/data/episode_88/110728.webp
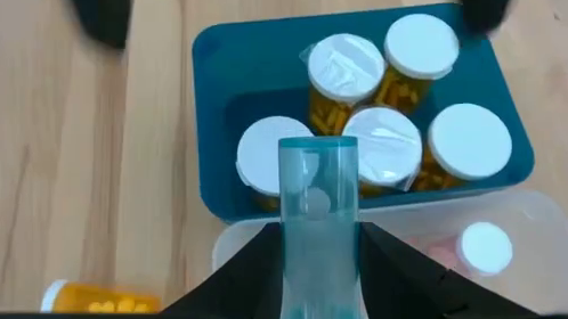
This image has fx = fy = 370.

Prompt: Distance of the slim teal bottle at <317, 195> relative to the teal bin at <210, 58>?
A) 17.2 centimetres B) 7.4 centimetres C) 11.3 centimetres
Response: A

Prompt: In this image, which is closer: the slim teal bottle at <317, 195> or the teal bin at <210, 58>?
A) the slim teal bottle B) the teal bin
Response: A

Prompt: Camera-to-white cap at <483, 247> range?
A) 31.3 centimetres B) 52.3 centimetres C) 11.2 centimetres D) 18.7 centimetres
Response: D

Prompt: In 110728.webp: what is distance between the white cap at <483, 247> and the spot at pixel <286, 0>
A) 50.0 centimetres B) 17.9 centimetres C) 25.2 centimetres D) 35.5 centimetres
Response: C

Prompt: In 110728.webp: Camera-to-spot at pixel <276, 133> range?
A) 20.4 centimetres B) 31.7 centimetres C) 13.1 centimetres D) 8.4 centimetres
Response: A

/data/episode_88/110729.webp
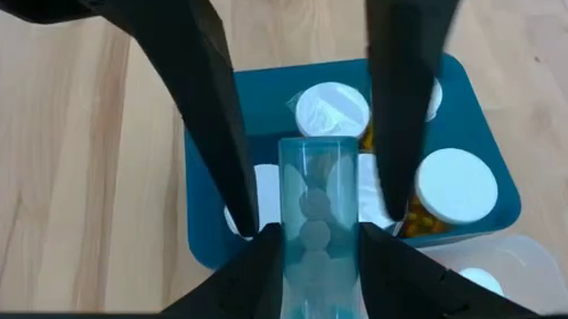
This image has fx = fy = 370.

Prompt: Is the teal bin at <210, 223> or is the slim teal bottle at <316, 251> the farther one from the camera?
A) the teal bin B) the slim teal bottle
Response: A

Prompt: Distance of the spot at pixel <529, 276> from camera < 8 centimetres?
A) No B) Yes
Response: A

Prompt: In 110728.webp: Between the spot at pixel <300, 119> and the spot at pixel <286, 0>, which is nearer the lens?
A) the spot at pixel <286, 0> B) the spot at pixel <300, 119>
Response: B

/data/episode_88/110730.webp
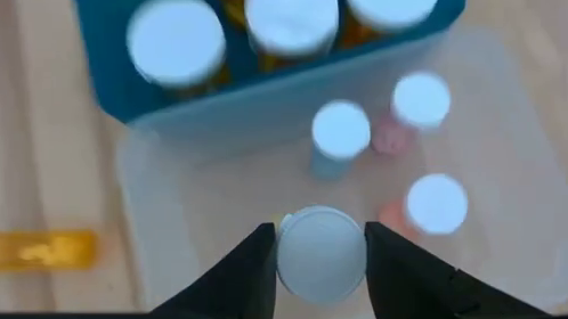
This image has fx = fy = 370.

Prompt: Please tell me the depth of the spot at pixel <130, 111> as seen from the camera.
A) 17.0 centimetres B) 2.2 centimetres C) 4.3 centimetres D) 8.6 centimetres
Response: A

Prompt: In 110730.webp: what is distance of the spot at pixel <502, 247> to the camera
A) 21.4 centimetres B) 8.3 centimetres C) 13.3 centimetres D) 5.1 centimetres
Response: A

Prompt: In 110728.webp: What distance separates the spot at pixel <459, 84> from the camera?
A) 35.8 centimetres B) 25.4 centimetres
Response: B

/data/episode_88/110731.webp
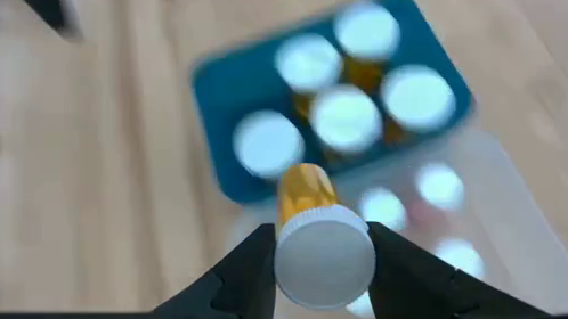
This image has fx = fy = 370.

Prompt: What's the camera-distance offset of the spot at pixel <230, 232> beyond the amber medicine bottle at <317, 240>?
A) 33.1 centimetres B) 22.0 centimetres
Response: B

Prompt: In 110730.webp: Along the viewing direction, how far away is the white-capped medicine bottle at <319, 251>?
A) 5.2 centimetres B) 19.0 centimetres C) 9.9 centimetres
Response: C

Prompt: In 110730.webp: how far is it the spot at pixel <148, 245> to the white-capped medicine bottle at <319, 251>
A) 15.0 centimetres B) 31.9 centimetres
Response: A

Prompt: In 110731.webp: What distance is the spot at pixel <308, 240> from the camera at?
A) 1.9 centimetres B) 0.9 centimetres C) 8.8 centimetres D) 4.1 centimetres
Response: C

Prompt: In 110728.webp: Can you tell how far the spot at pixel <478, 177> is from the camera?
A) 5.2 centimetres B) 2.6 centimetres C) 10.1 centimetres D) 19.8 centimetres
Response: D

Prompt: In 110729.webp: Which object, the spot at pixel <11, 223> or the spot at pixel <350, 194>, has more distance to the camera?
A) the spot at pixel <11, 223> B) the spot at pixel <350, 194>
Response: A

